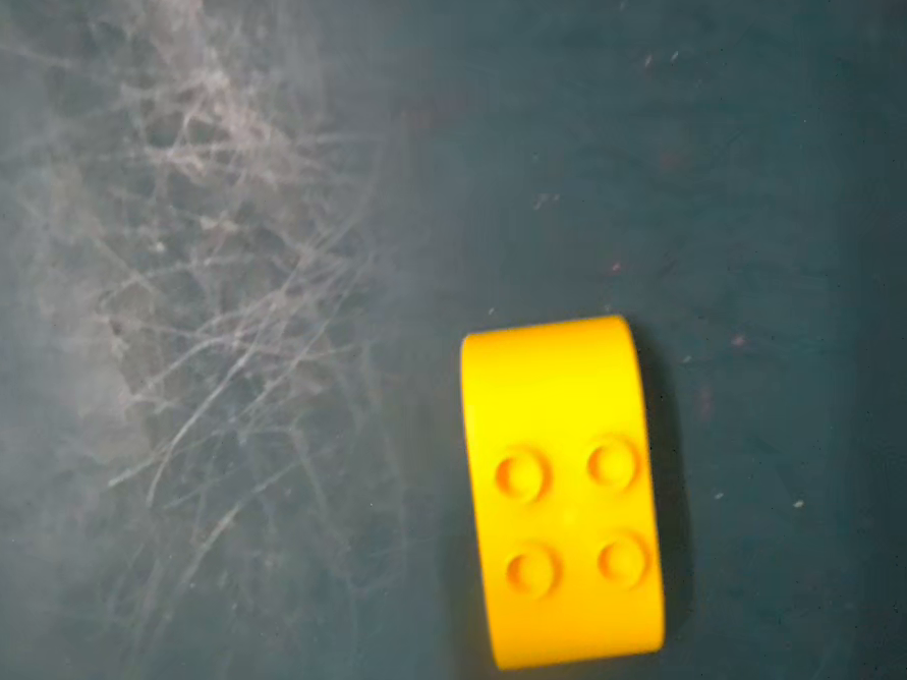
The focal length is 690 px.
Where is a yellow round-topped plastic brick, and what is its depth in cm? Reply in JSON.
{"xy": [556, 419], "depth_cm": 12.5}
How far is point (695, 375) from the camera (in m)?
0.14
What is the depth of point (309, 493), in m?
0.14
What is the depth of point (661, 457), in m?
0.14
